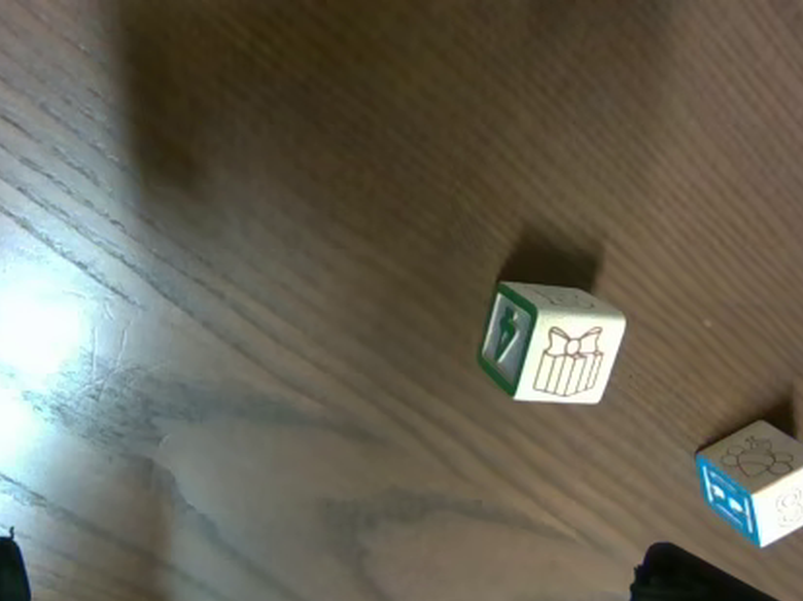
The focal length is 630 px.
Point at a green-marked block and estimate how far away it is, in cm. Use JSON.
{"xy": [555, 343], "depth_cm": 18.5}
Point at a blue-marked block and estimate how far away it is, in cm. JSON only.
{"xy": [763, 485], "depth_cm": 23.0}
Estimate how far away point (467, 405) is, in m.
0.22
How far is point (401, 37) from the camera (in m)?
0.17
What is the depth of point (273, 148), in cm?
17.7
